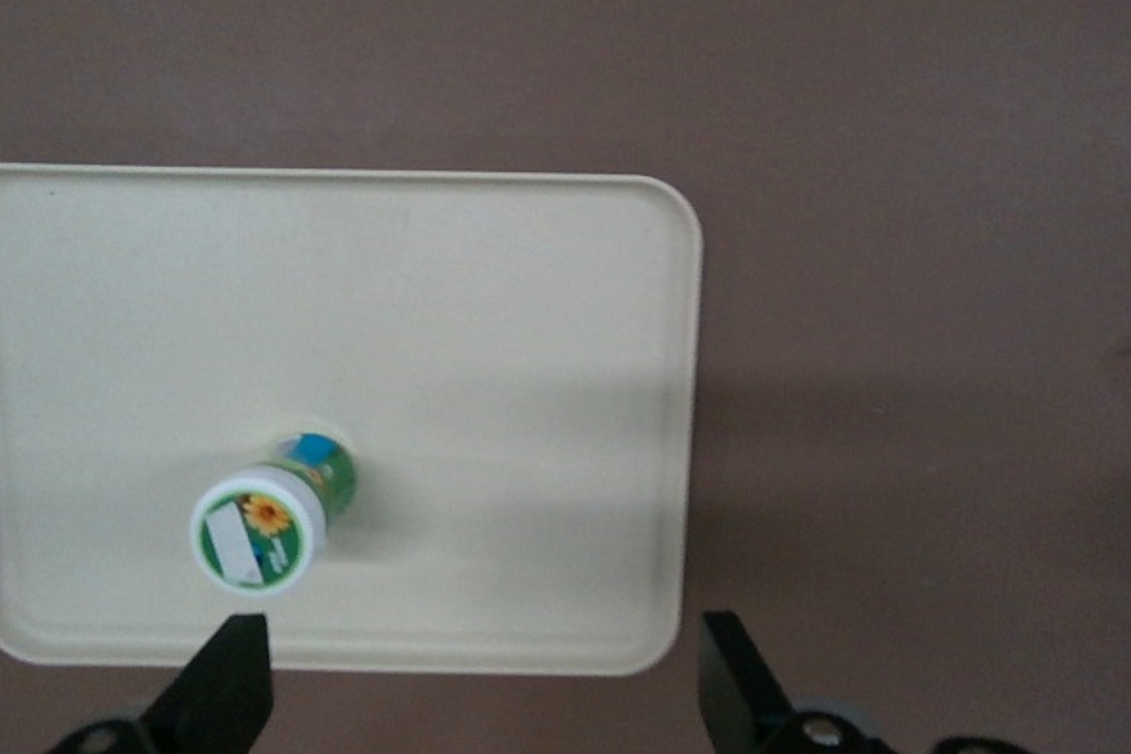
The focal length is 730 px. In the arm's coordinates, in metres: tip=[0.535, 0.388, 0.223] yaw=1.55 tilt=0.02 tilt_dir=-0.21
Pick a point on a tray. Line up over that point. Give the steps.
Tray: at (487, 328)
Going straight down, the gripper lands at: (519, 402)
Offset right in the image ≈ -0.015 m
Offset up in the image ≈ 0.039 m
Image right, in the arm's axes = (cos(yaw), sin(yaw)) = (cos(1.55), sin(1.55)) = (0.021, 1.000)
Image up, in the arm's axes = (-sin(yaw), cos(yaw)) = (-1.000, 0.021)
Move = offset right * image right + offset up * image up = -0.015 * (0.021, 1.000) + 0.039 * (-1.000, 0.021) = (-0.039, -0.014) m
New position = tip + move = (0.535, 0.388) + (-0.039, -0.014) = (0.496, 0.374) m
Distance to move = sqrt((-0.039)^2 + (-0.014)^2) = 0.041 m
Lined up before the move (within 0.02 m)? 0.041 >= 0.02, so no
